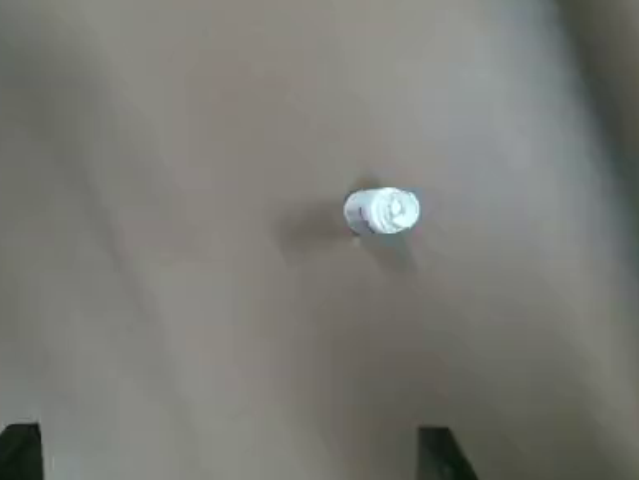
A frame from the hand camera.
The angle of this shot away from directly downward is 30°.
